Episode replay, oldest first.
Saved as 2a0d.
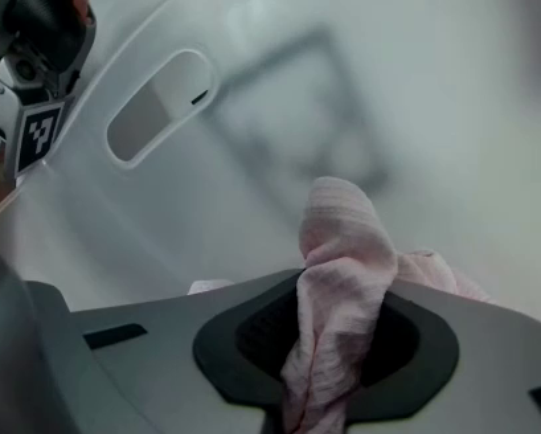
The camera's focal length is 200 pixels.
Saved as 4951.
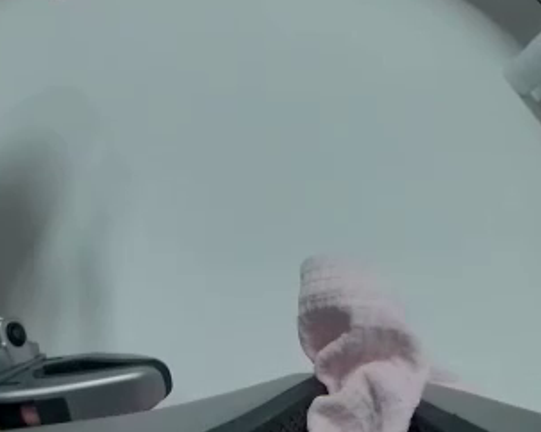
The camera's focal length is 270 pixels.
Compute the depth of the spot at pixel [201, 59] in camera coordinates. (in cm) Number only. 47.0
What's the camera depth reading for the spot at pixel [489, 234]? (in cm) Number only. 40.8
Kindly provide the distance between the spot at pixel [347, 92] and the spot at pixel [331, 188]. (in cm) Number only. 22.2
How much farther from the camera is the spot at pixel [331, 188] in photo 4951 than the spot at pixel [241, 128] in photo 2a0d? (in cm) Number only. 17.6
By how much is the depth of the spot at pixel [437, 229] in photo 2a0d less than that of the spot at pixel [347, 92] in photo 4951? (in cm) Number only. 24.1
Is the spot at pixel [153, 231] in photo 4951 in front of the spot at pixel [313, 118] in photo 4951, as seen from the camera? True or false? true
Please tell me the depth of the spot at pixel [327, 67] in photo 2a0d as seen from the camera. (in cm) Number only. 17.3
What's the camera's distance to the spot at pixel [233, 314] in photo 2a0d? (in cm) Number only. 8.0
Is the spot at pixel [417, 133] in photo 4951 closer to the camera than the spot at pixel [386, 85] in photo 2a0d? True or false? false
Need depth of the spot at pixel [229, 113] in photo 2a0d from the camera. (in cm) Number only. 22.1
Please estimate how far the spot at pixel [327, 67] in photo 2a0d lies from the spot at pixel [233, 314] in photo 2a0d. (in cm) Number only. 23.1
